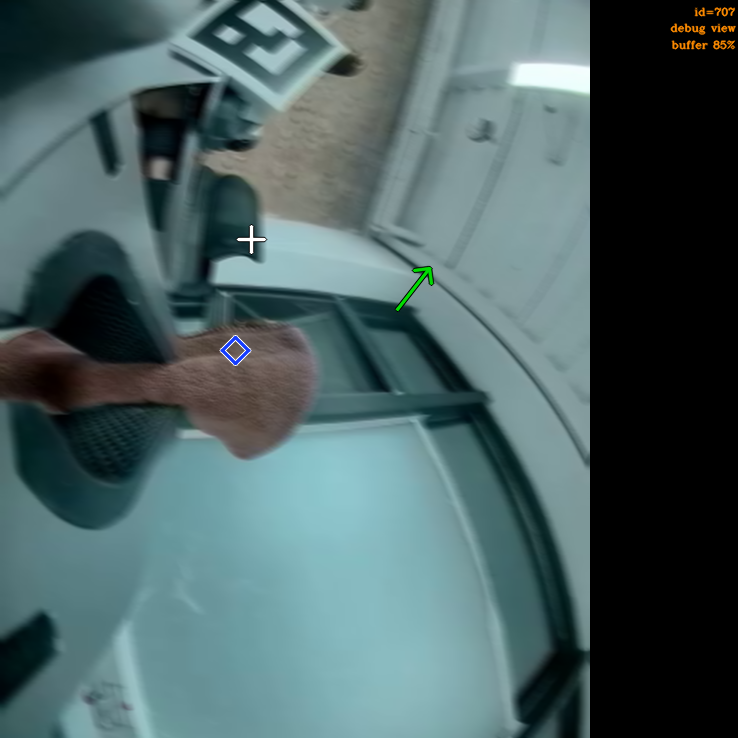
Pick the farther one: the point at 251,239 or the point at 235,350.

The point at 251,239 is the more distant one.

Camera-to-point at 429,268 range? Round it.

The point at 429,268 sits about 165 cm away.

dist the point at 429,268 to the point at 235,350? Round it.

I get 209 cm.

